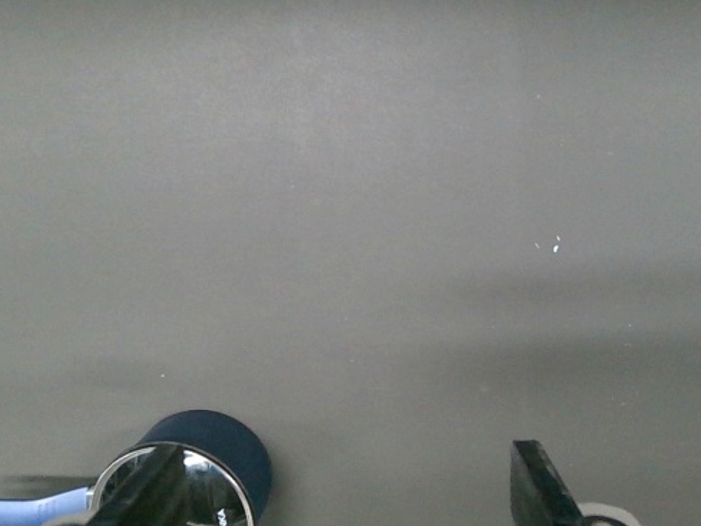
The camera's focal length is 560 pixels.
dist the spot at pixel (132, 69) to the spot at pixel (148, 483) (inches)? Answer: Roughly 20.9 inches
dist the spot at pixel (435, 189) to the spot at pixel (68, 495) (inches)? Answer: Roughly 19.5 inches
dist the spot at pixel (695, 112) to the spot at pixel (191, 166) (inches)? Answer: Roughly 19.5 inches
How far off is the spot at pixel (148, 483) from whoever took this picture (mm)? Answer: Roughly 130 millimeters
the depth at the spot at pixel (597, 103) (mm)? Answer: Roughly 510 millimeters
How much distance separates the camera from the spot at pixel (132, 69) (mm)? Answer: Roughly 570 millimeters
